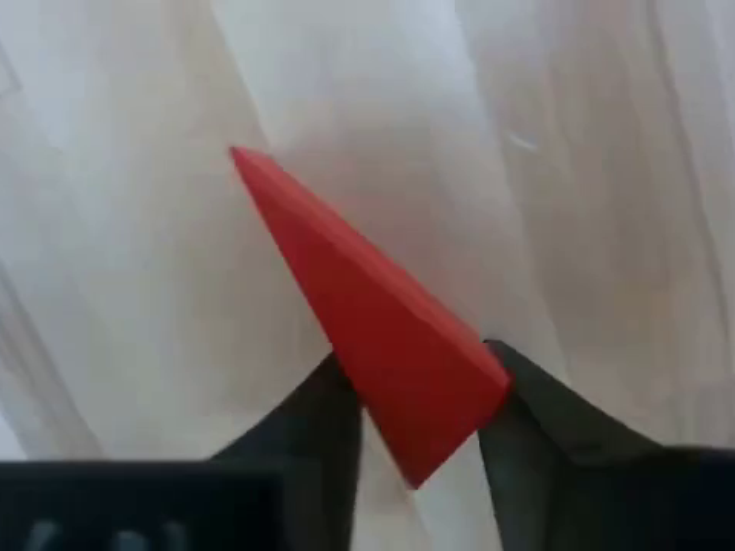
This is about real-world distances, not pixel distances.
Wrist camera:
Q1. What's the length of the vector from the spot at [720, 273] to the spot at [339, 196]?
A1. They're about 8.4 cm apart.

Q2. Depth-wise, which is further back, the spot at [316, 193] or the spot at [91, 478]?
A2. The spot at [316, 193] is more distant.

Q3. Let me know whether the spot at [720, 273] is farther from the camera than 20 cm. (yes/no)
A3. No.

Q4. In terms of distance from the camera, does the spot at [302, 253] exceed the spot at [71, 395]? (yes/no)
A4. No.

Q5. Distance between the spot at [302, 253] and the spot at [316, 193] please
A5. Estimated: 2.9 cm.

